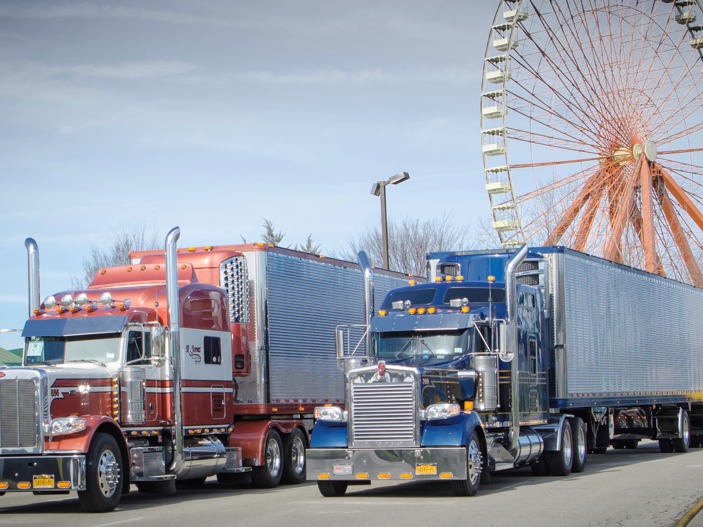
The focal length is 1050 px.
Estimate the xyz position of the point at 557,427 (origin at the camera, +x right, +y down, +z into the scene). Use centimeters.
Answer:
(378, 300, 1937)

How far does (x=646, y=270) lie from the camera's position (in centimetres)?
3125

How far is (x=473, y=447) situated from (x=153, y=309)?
5497 millimetres

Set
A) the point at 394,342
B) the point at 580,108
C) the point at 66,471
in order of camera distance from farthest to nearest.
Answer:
the point at 580,108 → the point at 394,342 → the point at 66,471

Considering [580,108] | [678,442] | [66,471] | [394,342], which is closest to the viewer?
[66,471]

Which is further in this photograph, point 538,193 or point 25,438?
point 538,193

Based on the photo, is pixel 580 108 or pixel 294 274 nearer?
pixel 294 274

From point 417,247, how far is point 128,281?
37778 mm

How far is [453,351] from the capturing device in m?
17.0

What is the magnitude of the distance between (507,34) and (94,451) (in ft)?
103

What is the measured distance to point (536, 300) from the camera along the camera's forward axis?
19057 millimetres

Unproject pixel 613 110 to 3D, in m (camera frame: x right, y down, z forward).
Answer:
(10.48, -6.13, 41.98)

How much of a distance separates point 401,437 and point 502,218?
91.6 ft

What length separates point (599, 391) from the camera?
21.4 m

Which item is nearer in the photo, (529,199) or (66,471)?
(66,471)

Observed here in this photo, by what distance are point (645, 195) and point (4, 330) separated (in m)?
30.9

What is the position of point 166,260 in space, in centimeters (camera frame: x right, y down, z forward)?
(-287, -5, 1628)

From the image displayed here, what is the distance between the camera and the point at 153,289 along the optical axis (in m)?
17.0

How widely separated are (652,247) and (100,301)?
101 feet

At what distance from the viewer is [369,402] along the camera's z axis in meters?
15.8

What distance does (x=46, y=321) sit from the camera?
16.2 meters

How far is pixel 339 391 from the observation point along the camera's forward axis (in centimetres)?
2149

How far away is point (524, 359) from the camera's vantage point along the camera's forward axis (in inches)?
715
